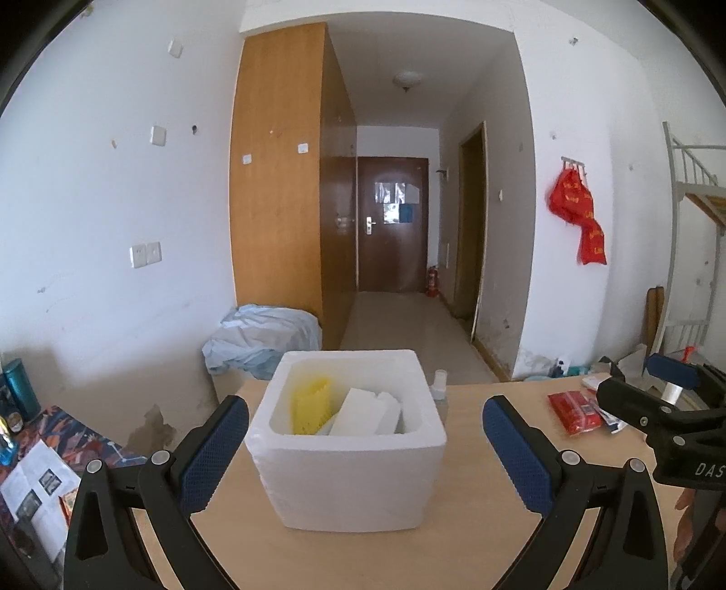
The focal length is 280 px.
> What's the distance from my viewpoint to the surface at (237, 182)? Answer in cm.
143cm
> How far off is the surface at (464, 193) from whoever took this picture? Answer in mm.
2586mm
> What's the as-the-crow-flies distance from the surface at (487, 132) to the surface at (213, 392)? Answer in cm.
273cm
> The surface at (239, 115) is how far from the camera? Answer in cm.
128cm
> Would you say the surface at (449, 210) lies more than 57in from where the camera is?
Yes
